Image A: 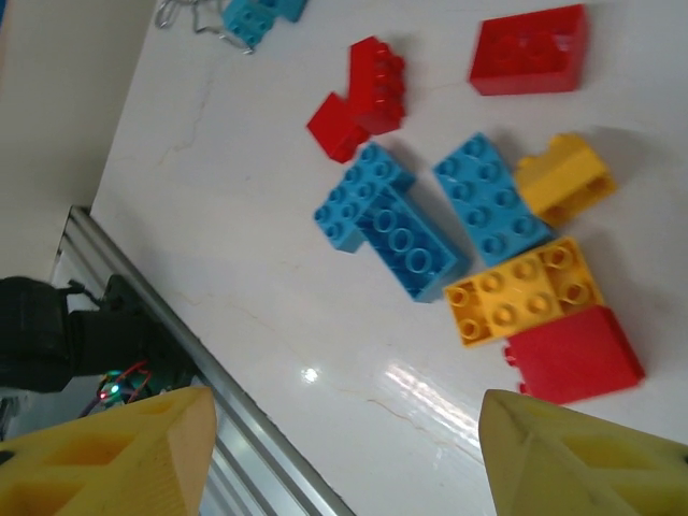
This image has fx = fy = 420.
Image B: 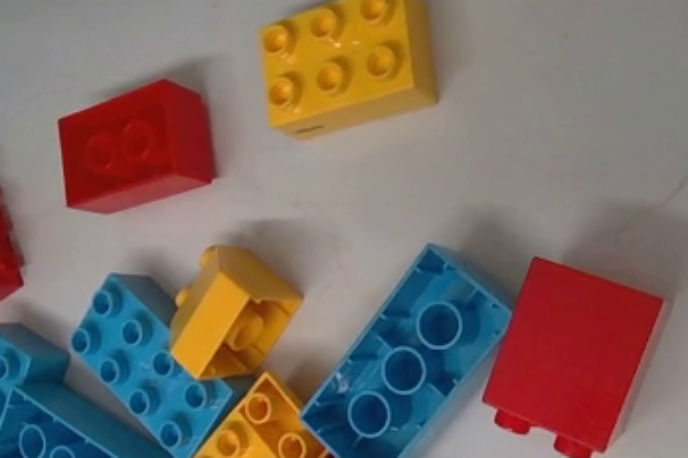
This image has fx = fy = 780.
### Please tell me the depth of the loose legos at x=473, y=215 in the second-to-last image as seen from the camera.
It's roughly 20.6 cm from the lens.

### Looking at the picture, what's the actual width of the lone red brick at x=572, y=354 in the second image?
Just about 3.2 cm.

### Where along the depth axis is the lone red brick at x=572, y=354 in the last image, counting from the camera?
Somewhere near 18.2 cm.

